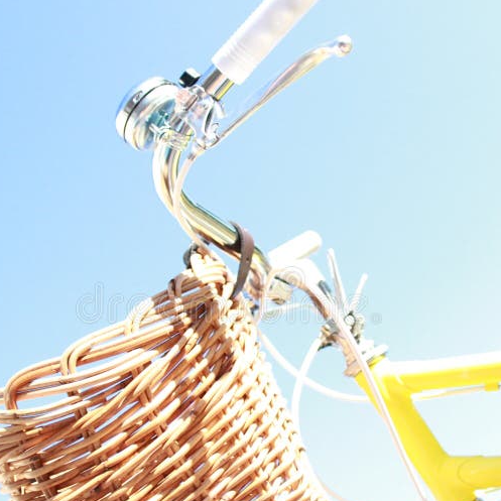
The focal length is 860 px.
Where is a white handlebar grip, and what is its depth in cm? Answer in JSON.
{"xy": [275, 16], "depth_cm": 53.7}
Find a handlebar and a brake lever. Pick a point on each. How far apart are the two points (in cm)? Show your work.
Handlebar: at (202, 105), depth ≈ 56.9 cm
Brake lever: at (280, 85), depth ≈ 55.5 cm
Gap across the image ≈ 5.2 cm
Depth gap = 56.9 - 55.5 = 1.4 cm
Total distance = √(gap across the image² + depth gap²) = √(5.2² + 1.4²) = 5.4 cm
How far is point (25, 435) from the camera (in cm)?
54.8
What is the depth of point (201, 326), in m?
0.59
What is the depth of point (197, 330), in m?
0.59
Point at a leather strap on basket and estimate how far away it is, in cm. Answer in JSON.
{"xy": [244, 257], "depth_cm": 65.7}
